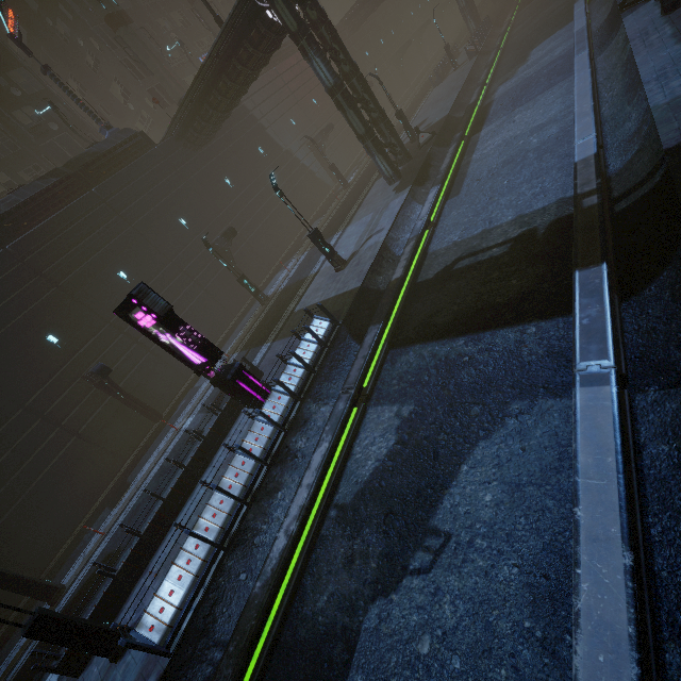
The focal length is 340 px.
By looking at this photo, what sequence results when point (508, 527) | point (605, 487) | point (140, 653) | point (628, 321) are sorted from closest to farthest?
1. point (605, 487)
2. point (508, 527)
3. point (628, 321)
4. point (140, 653)

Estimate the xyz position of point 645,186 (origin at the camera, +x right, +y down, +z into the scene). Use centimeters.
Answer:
(811, -409, 905)

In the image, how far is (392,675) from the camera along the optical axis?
5.95 metres

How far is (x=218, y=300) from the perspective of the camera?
2622 centimetres

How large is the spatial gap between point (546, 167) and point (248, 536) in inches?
672

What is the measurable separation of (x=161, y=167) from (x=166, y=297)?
971 centimetres

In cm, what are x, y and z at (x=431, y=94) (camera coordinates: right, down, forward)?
(966, -2616, 3616)

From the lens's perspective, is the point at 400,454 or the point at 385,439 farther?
the point at 385,439

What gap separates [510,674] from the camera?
504 centimetres

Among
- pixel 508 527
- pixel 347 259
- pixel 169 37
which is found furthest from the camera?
pixel 169 37

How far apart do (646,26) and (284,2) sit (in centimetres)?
1624

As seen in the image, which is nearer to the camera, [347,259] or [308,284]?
[347,259]

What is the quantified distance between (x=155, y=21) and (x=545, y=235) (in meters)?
49.6

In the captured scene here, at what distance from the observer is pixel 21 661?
41.1 feet

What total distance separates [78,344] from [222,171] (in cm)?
1758

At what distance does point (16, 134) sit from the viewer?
27.9 metres

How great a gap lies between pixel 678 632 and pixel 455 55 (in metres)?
54.0

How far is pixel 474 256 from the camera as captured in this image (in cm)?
1284

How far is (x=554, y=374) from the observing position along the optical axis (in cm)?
768

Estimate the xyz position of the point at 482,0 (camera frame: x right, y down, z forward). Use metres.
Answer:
(24.29, -58.13, 58.22)

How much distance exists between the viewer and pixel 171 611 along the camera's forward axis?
27.8 feet

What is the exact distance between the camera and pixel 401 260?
15.0 metres

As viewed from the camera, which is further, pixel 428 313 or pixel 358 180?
pixel 358 180
